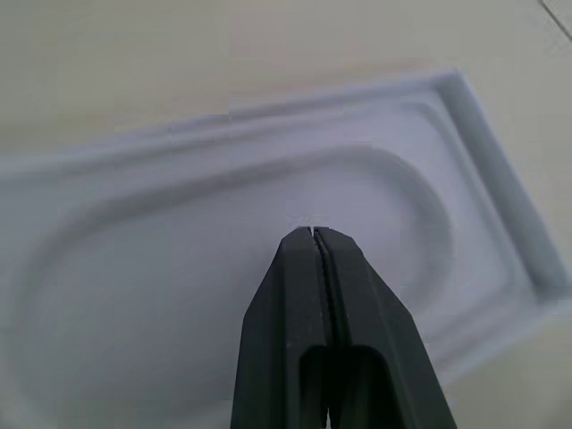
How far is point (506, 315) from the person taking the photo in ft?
0.38

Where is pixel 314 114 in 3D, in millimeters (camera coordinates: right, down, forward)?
(12, -36, 129)

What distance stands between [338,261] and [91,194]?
69 millimetres

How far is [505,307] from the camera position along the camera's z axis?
0.12 m

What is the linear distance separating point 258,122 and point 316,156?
0.075 ft

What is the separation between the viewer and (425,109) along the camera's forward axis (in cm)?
14.0

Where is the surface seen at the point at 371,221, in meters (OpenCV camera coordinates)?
(0.030, 0.002, 0.116)

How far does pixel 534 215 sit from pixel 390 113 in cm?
6.6

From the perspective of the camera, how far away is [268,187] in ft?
0.37

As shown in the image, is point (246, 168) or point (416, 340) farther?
point (246, 168)

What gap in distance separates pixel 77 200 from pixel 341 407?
0.08 m

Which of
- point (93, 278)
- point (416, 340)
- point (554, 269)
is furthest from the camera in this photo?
point (554, 269)

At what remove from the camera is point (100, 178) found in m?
0.10

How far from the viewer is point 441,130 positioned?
137 millimetres

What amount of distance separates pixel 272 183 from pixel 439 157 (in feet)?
0.21

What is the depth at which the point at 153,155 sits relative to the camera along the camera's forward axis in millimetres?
106

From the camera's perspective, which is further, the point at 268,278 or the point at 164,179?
the point at 164,179

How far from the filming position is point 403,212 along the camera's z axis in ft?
0.39

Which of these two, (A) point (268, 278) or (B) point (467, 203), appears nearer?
(A) point (268, 278)

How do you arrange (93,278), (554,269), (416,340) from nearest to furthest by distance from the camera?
(416,340)
(93,278)
(554,269)

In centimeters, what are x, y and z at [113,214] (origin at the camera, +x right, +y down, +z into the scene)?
(-4.6, 0.0, 9.6)

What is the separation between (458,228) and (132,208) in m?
0.11

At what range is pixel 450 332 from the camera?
0.354 feet
